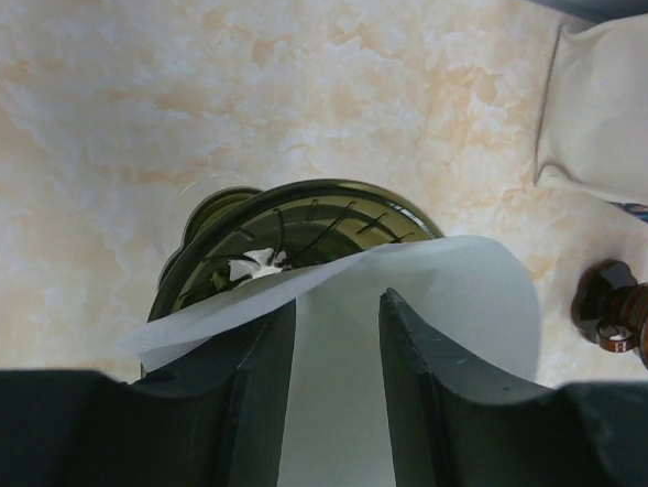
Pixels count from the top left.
> Ranking the point at <593, 12> and the green dripper at <305, 216> by distance from the camera, which comes out farther?
the point at <593, 12>
> Ranking the point at <278, 202> and the point at <145, 225> by distance from the camera, which comes out farther?
the point at <145, 225>
> Ranking the point at <76, 185> and the point at <605, 389> by distance from the camera, which comes out farther?
the point at <76, 185>
> Ranking the point at <354, 439> and the point at <615, 300> by distance from the camera, which comes out farther?
the point at <615, 300>
> How far is the point at <76, 185> away from the green dripper at <305, 216>? Answer in centimetres.
22.5 cm
